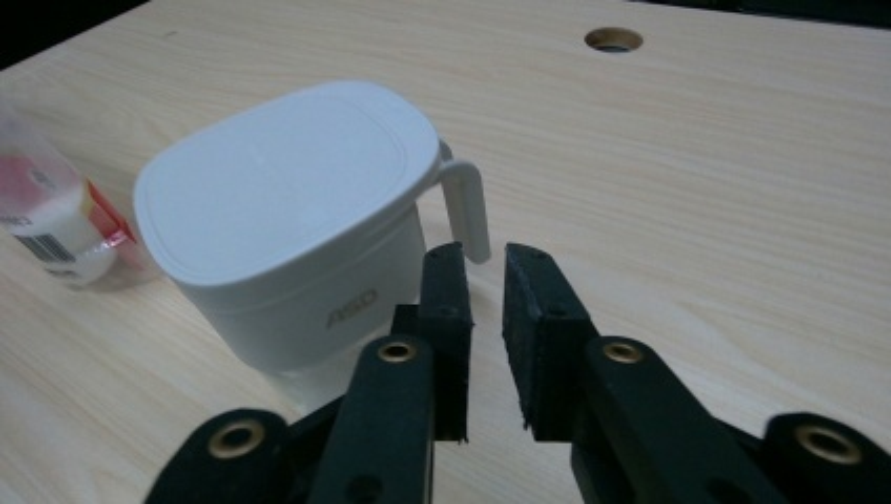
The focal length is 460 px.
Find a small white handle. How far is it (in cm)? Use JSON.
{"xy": [467, 208], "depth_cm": 19.2}
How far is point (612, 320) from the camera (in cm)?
22.1
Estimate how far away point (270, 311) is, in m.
0.123
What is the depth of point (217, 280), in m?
0.113
